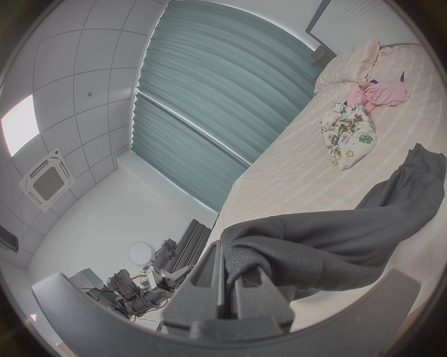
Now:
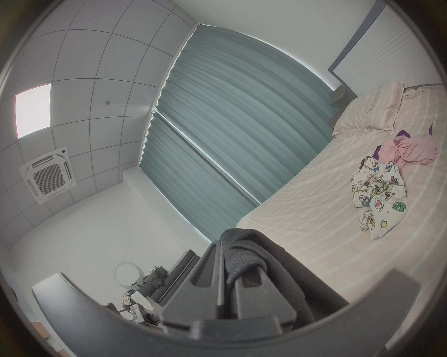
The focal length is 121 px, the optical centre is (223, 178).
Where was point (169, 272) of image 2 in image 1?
[177, 242]
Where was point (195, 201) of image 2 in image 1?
[191, 172]
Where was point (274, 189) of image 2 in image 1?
[263, 149]
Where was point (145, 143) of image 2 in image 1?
[133, 126]
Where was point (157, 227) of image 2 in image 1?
[159, 204]
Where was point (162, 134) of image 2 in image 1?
[149, 114]
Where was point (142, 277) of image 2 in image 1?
[154, 252]
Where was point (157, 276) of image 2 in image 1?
[167, 248]
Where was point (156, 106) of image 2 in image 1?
[138, 86]
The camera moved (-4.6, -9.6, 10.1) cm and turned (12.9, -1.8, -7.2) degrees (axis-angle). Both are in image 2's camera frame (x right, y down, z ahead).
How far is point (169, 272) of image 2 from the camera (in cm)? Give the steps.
Match in image 1: (177, 242)
Lens distortion: too large to triangulate
Depth ≈ 176.7 cm
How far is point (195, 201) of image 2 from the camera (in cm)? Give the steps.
Match in image 1: (191, 172)
Lens distortion: small
With the camera's turn undone = (191, 172) rotated by (-12.9, 1.8, 7.2) degrees = (194, 196)
Disparity in y = 196 − 201 = -5 px, too small to triangulate
Depth ≈ 235.1 cm
